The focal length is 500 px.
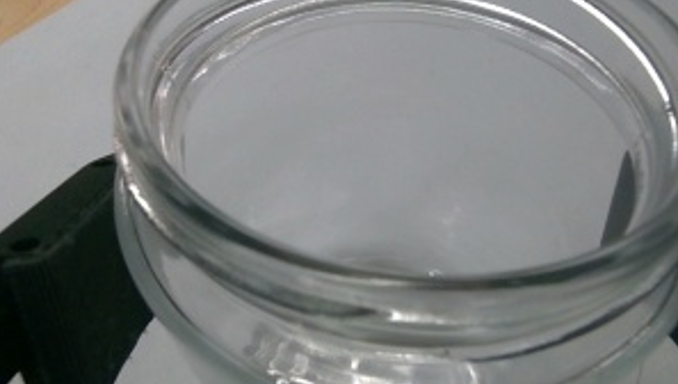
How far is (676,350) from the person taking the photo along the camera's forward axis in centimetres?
14.5

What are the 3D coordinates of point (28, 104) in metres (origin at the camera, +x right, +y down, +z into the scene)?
(-0.132, -0.037, 0.219)

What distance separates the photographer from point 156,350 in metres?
0.15

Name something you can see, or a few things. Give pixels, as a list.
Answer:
- jar [425, 149]

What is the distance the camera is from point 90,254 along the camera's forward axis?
74 millimetres

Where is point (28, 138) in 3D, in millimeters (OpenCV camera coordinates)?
(-125, -21, 206)

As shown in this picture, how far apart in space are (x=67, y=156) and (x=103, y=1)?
0.11 meters

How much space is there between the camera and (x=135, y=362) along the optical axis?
5.82 inches

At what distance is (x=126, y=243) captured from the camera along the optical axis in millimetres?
81

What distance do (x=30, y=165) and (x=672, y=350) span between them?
0.24 m

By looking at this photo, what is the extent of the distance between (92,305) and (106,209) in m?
0.01

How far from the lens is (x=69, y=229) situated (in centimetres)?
7.1

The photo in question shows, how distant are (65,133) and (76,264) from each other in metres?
0.16

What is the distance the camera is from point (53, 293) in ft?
0.22

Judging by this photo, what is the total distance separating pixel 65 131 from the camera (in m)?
0.21
